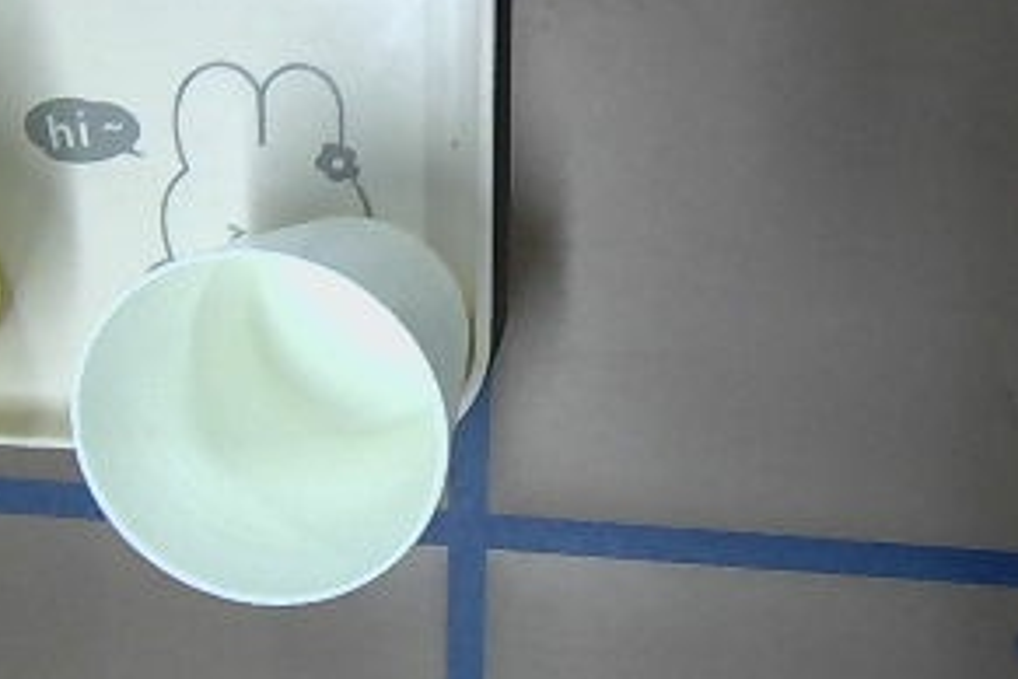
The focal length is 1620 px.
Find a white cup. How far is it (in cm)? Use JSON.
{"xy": [264, 386], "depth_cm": 41.2}
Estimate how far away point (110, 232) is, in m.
0.405
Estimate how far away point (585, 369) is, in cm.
41.3
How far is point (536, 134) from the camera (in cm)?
39.9
